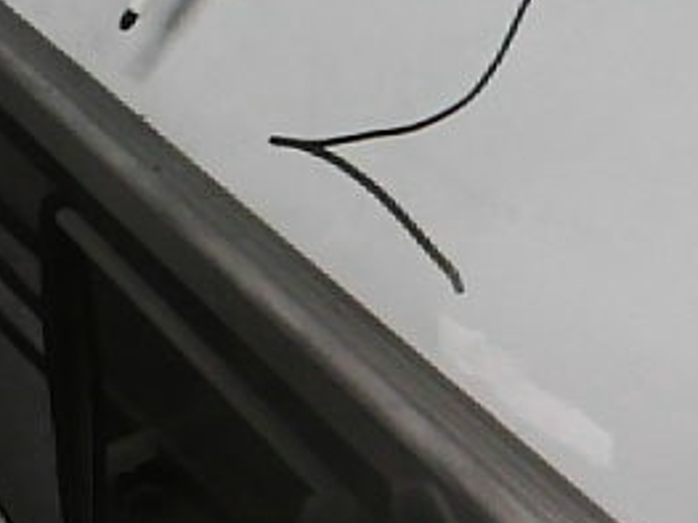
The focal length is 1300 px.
**What's the distance from my viewpoint to the surface at [160, 126]?**
16.8 inches

**Is it more than 26 inches from the camera to the surface at [341, 234]? (Y/N)**
N

**Is the surface at [205, 290] further back in the scene than the surface at [65, 452]? (Y/N)**
N

**From this vantage point, how far off is the surface at [582, 134]?**
12.9 inches

**Guess how far the surface at [383, 144] is from the lens.**
14.4 inches

**How far away does the surface at [266, 9] sit from the point where this was shot?**
16.3 inches

